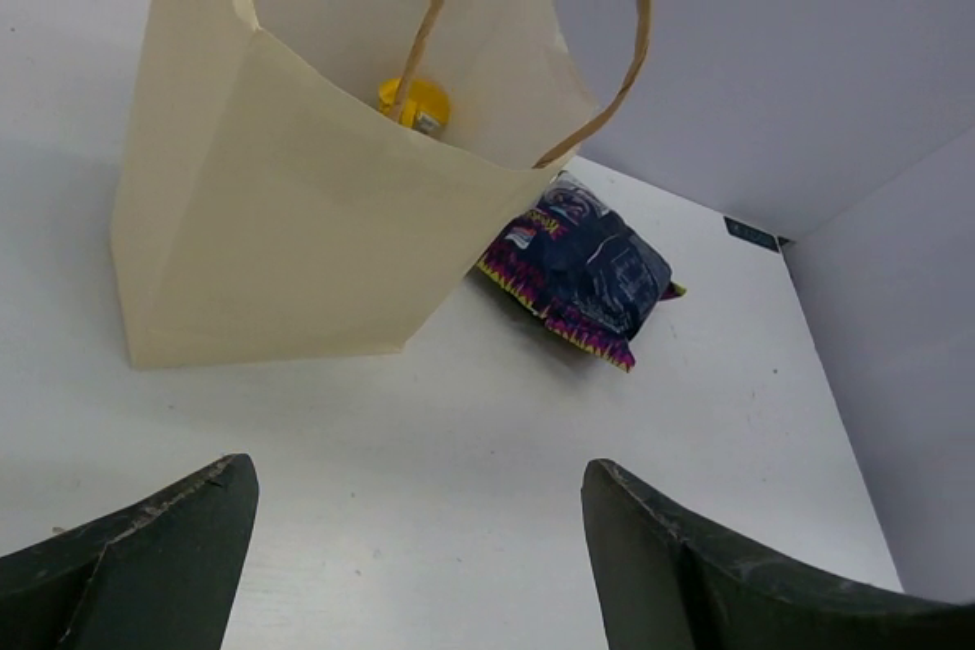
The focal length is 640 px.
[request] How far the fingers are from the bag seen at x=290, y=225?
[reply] 223 mm
